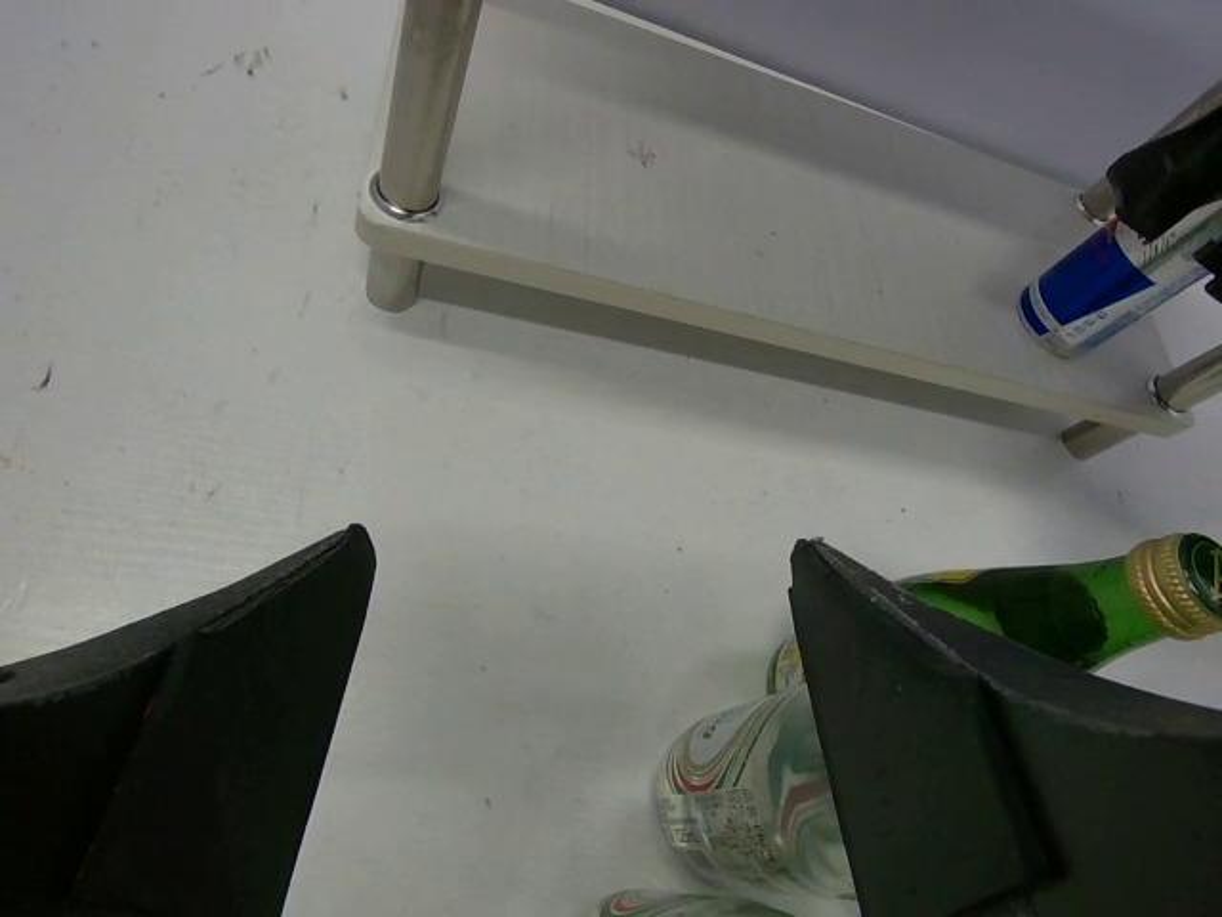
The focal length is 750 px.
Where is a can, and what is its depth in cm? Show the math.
Pixel: (1114, 277)
Opposite edges: (1098, 231), (1148, 310)
Size in pixels = sqrt((1148 - 1098)**2 + (310 - 231)**2) = 93 px
Real size ~ 5.0 cm
Depth = focal length * real size / size in pixels = 750 * 5.0 / 93 = 40.3 cm
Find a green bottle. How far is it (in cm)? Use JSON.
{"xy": [1079, 612], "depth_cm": 22.5}
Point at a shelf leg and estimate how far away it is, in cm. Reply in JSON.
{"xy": [440, 27], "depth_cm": 24.2}
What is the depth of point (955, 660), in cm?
8.6
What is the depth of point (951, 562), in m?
0.423
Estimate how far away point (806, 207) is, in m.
0.410
